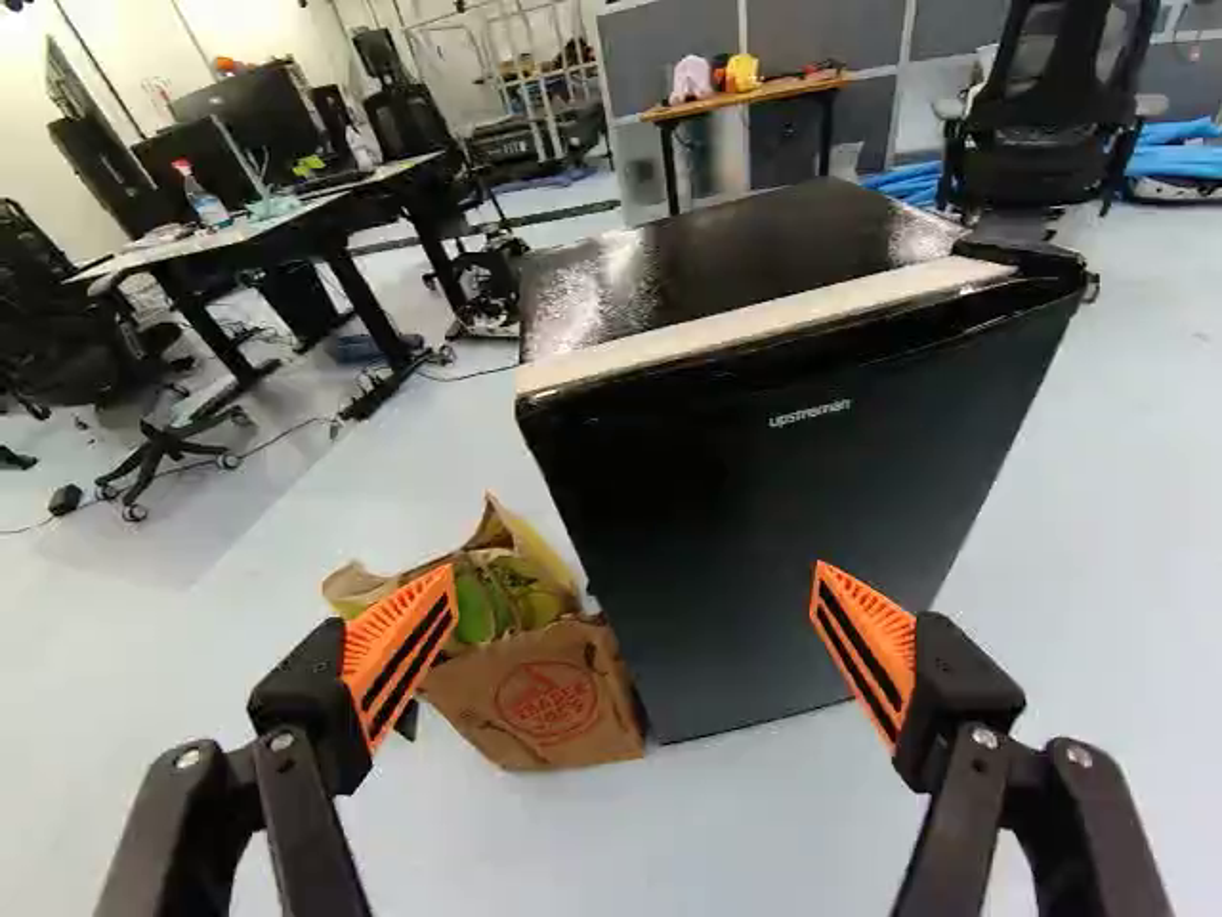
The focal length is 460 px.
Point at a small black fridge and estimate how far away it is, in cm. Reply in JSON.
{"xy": [783, 381], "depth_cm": 35.7}
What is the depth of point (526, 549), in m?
0.94
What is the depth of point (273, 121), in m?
1.65
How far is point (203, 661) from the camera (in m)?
1.21
